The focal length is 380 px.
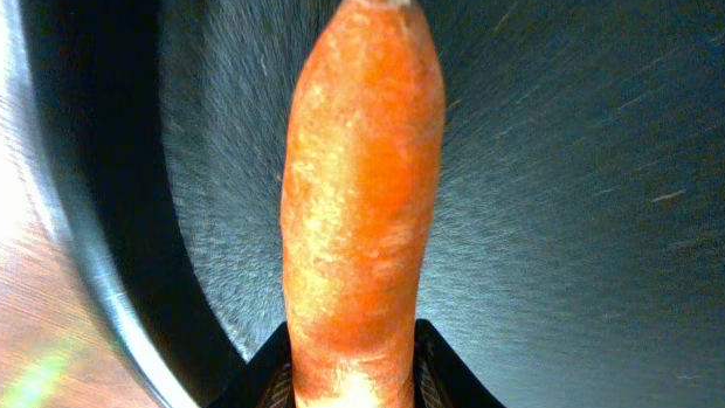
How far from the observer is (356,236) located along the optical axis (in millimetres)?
66

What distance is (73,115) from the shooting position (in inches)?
2.93

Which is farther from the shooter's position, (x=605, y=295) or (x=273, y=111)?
(x=605, y=295)

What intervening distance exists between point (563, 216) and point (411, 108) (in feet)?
0.180

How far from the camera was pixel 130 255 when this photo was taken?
0.092 meters

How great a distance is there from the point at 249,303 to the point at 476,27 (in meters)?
0.088

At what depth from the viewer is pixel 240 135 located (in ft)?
0.263

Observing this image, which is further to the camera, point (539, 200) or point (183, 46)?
point (539, 200)

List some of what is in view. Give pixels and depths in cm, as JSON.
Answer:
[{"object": "carrot", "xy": [359, 195], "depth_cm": 6.4}]

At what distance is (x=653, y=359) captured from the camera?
12.5 cm

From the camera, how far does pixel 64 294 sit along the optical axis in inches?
4.35

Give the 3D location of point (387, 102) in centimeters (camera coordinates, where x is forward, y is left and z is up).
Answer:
(6.2, -0.4, 1.7)

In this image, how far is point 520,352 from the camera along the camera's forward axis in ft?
0.402

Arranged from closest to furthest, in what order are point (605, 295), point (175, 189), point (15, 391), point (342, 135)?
point (342, 135), point (175, 189), point (605, 295), point (15, 391)

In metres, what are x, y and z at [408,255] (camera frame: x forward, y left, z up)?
(0.070, -0.008, -0.009)

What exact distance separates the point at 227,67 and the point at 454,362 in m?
0.070

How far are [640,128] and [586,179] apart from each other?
1.5cm

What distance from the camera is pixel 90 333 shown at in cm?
12.0
